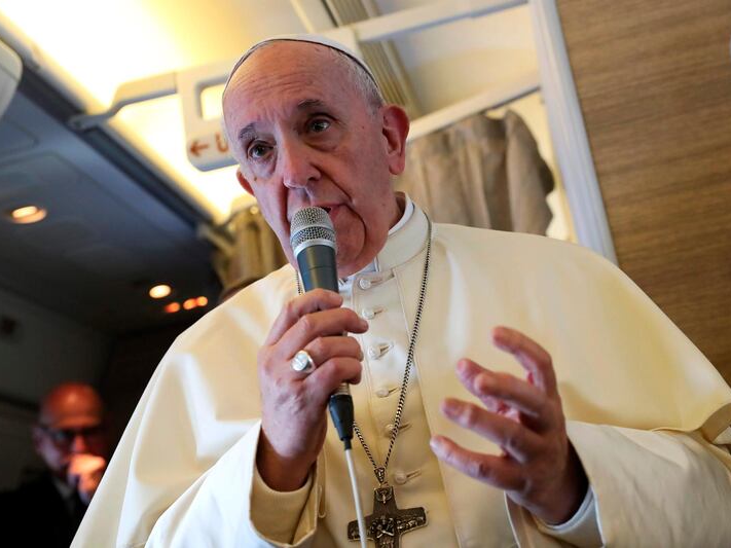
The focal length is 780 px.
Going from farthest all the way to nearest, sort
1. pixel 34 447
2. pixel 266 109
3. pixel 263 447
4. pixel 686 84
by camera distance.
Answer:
pixel 34 447
pixel 686 84
pixel 266 109
pixel 263 447

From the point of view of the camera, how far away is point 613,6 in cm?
213

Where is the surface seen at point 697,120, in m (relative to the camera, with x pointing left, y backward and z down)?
(-0.86, -2.01, -0.39)

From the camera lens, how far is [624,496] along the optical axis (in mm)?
1028

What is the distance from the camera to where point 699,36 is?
206 cm

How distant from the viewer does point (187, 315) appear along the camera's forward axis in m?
4.32

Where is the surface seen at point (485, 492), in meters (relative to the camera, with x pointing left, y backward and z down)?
(-0.18, -1.20, 0.34)

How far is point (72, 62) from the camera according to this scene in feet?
10.2

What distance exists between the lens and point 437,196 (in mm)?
3080

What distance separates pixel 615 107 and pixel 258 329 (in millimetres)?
1142

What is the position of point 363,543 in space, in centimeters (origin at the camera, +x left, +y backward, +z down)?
(0, -96, 33)

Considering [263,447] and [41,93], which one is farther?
[41,93]

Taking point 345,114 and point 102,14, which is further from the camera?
point 102,14

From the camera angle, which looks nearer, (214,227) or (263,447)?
(263,447)

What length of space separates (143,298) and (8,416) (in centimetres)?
100

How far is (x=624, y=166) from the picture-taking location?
202 cm

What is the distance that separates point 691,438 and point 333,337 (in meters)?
0.65

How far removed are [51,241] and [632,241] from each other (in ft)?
8.94

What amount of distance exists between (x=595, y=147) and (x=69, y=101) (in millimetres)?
1986

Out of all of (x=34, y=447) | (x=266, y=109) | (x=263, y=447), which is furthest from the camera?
(x=34, y=447)

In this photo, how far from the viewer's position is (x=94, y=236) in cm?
380

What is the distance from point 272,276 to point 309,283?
682 mm

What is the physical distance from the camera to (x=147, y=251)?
405 centimetres
